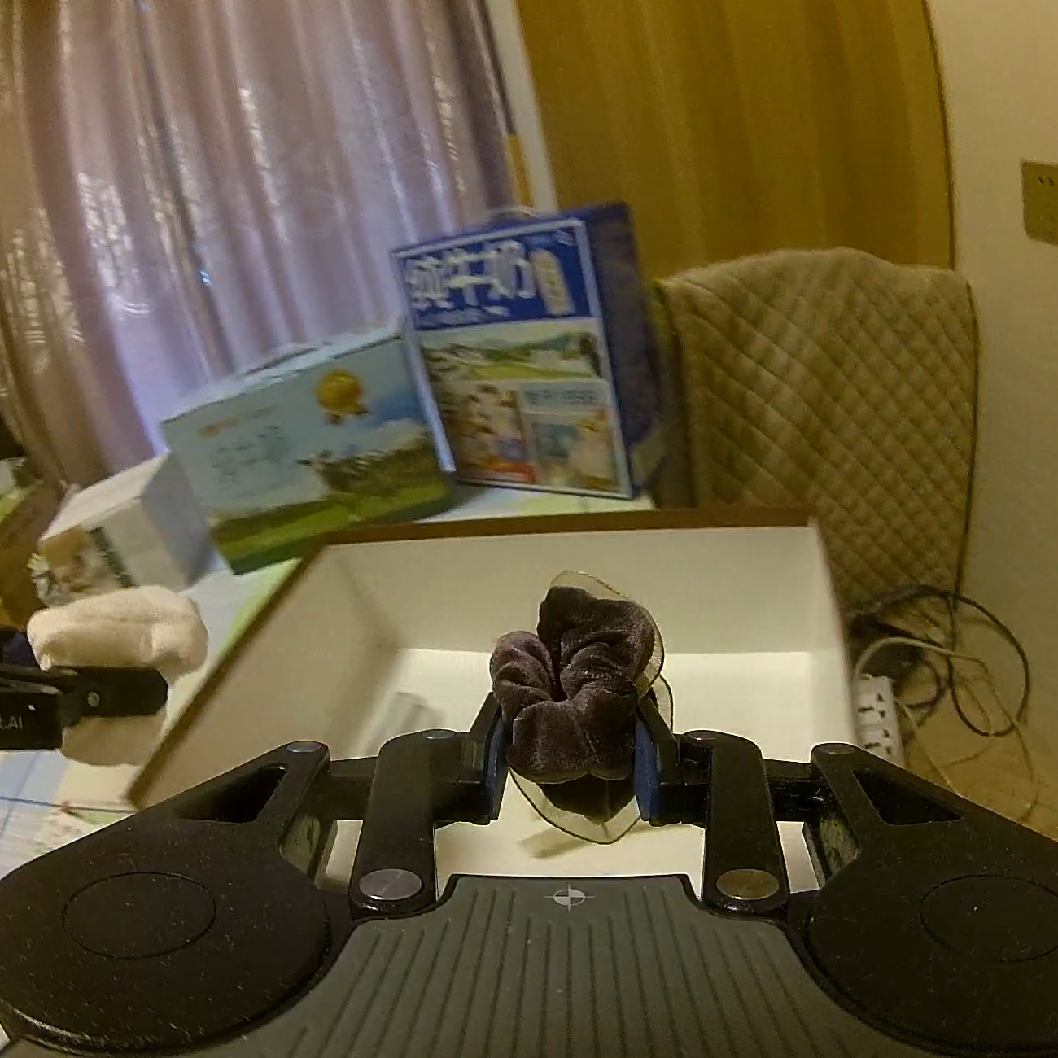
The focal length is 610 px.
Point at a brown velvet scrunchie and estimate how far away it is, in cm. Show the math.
Position in the image: (562, 684)
Edges: (491, 673), (637, 701)
Size in the image = √((637 − 491)² + (701 − 673)²) = 149 px
Physical size ≈ 3.1 cm
Depth = focal length × physical size ÷ size in the image = 610 × 3.1 ÷ 149 = 12.7 cm
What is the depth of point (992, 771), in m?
0.583
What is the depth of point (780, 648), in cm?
39.7
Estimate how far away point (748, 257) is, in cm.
59.0
